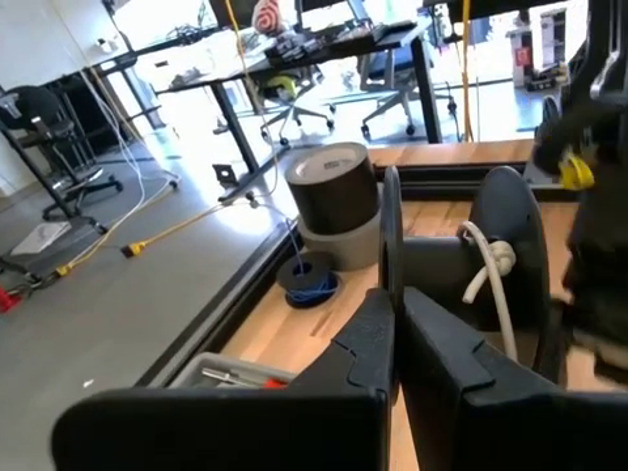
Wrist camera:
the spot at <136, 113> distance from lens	4.46 metres.
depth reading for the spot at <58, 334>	2.34 metres.
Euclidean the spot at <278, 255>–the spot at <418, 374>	0.50 metres.
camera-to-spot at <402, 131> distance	2.95 metres.
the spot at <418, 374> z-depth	0.08 metres.
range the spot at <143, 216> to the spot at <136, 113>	1.66 metres.
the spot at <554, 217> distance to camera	0.49 metres.
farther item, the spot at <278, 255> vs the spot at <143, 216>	The spot at <143, 216>.
